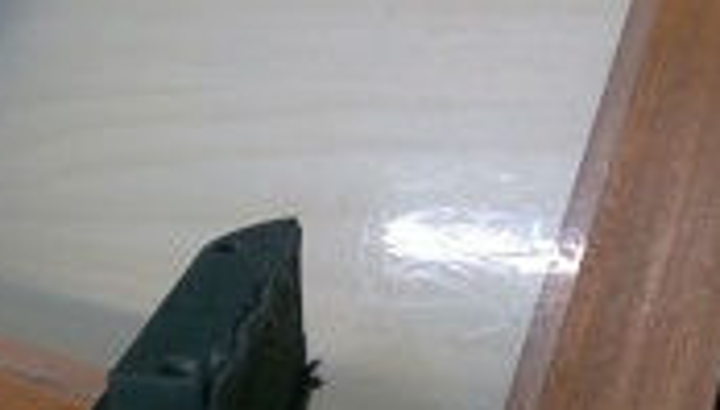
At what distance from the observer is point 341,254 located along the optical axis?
0.173m

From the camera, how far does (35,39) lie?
26.2 cm

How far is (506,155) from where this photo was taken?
0.163 meters

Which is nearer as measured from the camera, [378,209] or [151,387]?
[151,387]

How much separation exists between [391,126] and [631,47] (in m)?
0.050

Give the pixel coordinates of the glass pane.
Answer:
[196,22]

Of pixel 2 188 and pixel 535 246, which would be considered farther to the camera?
pixel 2 188

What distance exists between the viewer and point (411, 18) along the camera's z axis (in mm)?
191

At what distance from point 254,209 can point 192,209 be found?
0.057ft

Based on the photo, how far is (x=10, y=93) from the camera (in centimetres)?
25.6

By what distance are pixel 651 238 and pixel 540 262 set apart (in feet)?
0.199

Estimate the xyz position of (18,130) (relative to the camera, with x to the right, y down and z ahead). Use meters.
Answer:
(-0.089, -0.019, 0.247)

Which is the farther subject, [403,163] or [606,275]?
[403,163]

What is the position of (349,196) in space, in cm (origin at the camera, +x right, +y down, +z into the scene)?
(-0.2, -0.2, 17.8)

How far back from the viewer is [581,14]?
0.553 feet

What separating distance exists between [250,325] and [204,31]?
6.15 inches

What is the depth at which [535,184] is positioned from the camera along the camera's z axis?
15.7 cm

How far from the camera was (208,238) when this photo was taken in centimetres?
19.4
